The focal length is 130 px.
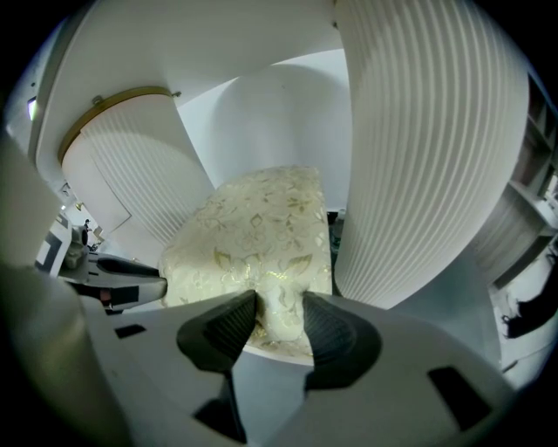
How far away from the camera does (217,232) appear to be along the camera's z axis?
155 millimetres

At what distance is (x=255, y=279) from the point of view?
118mm

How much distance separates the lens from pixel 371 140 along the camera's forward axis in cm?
13.8

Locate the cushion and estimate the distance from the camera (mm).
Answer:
[261,228], 146 mm

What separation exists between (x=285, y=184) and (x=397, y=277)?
26.6 centimetres

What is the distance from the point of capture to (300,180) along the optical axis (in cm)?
19.3

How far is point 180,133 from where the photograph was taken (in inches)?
9.90

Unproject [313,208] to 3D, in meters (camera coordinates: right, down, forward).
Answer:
(0.037, -0.019, 0.150)

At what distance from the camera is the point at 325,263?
11.6cm

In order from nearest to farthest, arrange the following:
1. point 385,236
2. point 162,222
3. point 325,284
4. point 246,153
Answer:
point 325,284
point 385,236
point 162,222
point 246,153

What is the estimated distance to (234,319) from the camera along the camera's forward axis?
0.07 meters

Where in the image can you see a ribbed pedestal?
[426, 157]

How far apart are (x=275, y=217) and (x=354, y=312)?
11.7 centimetres

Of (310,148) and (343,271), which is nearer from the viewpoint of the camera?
(343,271)

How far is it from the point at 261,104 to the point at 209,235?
49.1 cm

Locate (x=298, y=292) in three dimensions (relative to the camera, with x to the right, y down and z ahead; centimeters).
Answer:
(1.5, 6.0, 10.9)

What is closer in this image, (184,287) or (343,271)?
(184,287)

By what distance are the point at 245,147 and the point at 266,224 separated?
0.49m

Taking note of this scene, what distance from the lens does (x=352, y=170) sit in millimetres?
232
